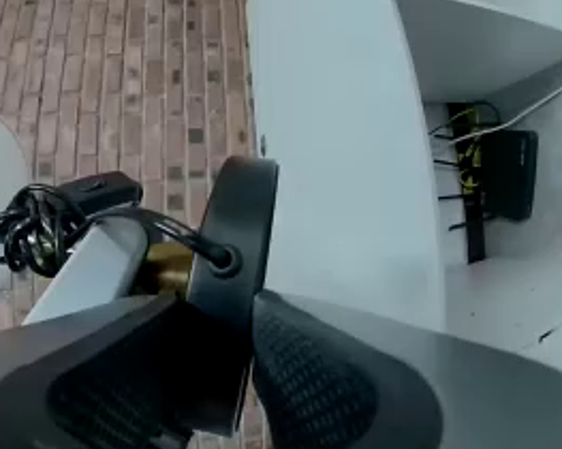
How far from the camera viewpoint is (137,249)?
13.2 cm

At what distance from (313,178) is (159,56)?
60.3 cm

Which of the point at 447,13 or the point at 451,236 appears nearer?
the point at 447,13

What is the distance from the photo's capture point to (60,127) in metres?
0.713

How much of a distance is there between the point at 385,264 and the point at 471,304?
0.390 m

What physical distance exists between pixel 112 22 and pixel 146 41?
5.13 inches

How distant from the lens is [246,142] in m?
0.875

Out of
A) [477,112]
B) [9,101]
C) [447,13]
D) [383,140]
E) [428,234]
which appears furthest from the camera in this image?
[477,112]

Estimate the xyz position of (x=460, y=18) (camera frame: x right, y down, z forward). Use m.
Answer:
(0.307, -0.307, 0.434)

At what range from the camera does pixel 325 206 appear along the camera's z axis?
20.72 inches

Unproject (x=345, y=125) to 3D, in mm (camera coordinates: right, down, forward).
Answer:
(93, -135, 441)

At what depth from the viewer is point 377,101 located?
36.6 cm

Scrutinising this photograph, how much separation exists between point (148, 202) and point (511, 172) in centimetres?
101.0

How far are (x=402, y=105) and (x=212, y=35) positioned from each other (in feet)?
2.446

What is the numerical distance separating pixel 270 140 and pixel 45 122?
0.617 m

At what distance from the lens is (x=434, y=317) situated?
0.321 metres

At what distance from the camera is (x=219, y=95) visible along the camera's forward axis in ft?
2.778

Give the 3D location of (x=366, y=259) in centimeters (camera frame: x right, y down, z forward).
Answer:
(11.0, 4.7, 43.2)

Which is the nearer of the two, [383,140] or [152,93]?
[383,140]

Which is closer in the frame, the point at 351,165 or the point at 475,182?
the point at 351,165

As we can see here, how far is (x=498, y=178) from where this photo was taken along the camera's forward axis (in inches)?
35.69

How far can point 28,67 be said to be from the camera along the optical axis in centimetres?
66.6

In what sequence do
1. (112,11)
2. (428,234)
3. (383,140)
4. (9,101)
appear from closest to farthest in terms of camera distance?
(428,234), (383,140), (9,101), (112,11)
